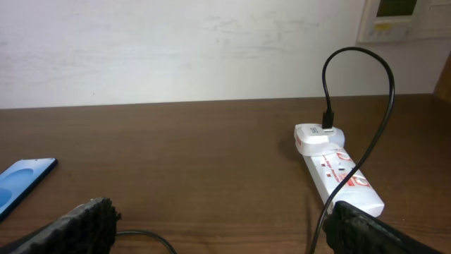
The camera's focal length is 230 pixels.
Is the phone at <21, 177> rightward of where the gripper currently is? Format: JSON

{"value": false}

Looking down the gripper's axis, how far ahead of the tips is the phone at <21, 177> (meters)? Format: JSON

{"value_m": 0.225}

